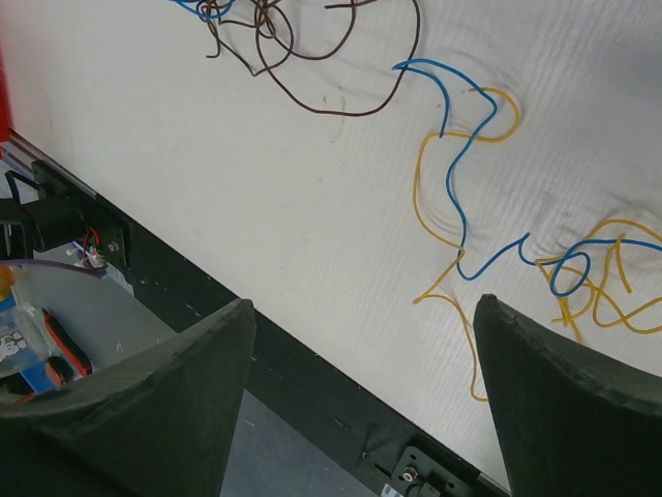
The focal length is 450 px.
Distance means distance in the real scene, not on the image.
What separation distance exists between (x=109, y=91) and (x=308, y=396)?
1.226ft

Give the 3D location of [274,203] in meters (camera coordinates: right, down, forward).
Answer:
(-0.047, -0.038, 0.387)

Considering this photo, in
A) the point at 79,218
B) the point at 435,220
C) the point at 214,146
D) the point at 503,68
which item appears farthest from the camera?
the point at 79,218

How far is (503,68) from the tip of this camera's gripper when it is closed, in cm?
16.9

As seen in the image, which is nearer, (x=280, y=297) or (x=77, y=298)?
(x=280, y=297)

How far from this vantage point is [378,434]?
42.6cm

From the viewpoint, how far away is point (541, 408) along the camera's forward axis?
90 millimetres

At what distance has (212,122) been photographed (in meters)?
0.40

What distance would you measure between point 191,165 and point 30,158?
35.3 centimetres

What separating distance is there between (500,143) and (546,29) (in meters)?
0.06

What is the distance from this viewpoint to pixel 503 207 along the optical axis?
0.27m

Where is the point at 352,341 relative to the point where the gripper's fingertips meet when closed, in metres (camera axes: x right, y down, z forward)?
(0.008, 0.063, 0.247)

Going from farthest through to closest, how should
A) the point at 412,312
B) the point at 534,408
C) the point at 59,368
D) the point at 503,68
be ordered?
1. the point at 59,368
2. the point at 412,312
3. the point at 503,68
4. the point at 534,408

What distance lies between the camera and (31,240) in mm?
563

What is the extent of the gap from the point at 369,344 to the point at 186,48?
0.29m

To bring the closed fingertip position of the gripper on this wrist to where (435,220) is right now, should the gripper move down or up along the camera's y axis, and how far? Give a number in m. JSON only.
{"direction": "up", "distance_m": 0.038}

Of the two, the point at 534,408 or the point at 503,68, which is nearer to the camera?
the point at 534,408

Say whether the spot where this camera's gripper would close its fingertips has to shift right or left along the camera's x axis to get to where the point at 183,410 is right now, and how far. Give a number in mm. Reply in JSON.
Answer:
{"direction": "left", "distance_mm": 41}

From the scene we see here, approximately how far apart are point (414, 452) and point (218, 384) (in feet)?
1.10

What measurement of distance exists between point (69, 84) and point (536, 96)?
494 millimetres

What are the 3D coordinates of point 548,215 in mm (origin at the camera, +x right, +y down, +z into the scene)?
(128, -19, 251)

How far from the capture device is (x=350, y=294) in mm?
376

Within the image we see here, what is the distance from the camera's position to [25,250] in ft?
1.85

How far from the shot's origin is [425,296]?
32.7cm

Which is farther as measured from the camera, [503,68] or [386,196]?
[386,196]

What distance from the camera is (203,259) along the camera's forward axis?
489 millimetres

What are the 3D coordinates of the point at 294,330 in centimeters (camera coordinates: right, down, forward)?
(-3.5, 8.1, 44.1)
